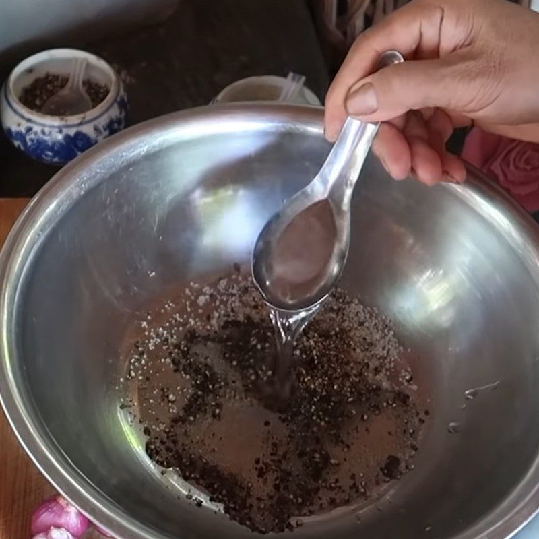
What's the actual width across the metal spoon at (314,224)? About 3.7cm.
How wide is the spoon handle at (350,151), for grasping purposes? About 1.6cm.
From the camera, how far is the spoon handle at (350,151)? About 61.3cm.
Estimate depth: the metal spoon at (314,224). About 64.2cm.
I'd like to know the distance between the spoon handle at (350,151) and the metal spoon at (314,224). About 4.7cm.
